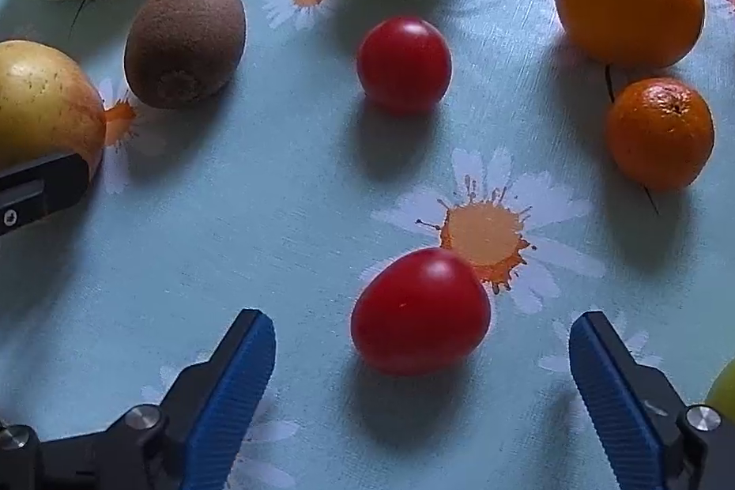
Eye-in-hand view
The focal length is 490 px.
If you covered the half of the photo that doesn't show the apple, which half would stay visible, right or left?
left

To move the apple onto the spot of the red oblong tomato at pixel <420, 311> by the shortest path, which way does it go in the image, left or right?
right

